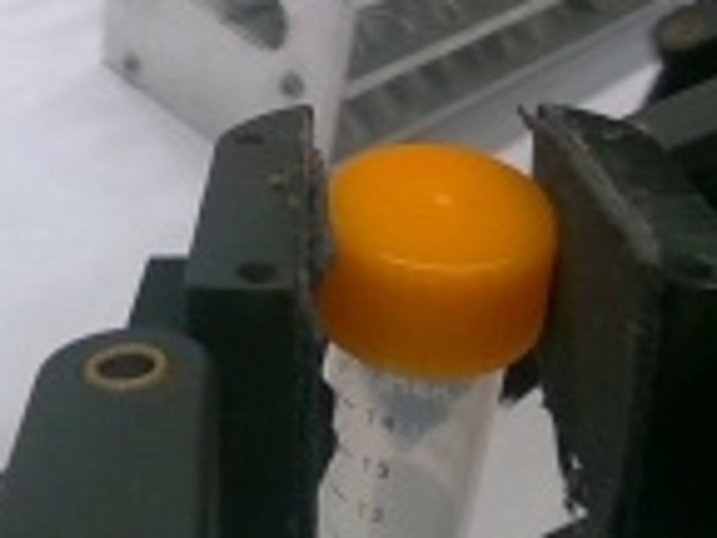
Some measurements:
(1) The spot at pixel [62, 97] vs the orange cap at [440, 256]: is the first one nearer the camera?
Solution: no
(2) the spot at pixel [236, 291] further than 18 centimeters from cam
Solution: no
